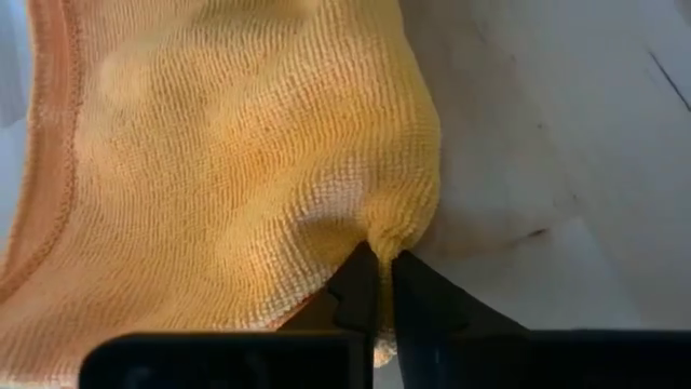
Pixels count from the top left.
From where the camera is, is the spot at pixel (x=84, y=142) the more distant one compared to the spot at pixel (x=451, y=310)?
yes
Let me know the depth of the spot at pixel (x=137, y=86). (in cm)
13.2
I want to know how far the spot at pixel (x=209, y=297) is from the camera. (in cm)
11.4
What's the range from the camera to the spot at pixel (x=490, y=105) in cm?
10.1
